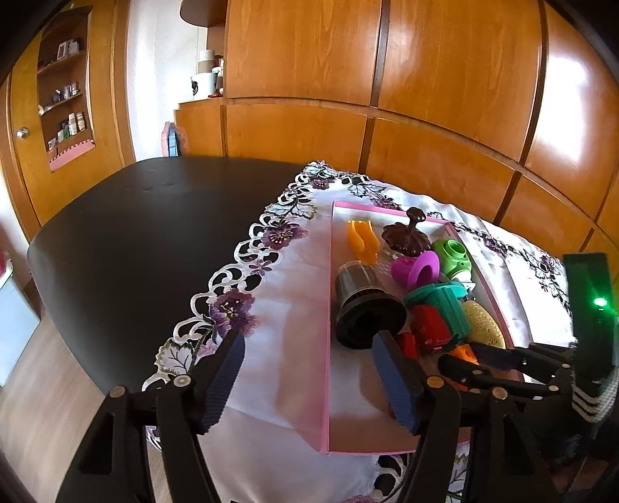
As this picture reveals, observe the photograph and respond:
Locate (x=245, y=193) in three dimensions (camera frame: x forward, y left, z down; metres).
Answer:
(0.400, 0.112, -0.137)

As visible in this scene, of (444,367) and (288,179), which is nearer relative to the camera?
(444,367)

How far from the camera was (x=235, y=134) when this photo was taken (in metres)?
0.548

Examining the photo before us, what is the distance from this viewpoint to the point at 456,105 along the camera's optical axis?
340mm

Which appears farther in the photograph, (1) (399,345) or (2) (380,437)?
(1) (399,345)

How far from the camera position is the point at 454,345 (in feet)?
0.591

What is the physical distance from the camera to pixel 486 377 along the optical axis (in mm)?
113

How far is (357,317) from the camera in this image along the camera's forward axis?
0.174m

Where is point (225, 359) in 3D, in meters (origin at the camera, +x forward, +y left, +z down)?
(0.089, 0.034, 0.037)

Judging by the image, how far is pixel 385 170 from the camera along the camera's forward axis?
0.503m

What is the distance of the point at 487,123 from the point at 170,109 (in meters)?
1.538

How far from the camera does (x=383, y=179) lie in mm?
519

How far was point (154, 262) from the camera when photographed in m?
0.257

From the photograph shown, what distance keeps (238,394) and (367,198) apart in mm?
365

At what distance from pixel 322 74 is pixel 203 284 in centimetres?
49.3

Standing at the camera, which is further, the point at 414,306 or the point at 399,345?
the point at 414,306

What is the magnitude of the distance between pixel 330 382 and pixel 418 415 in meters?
0.116
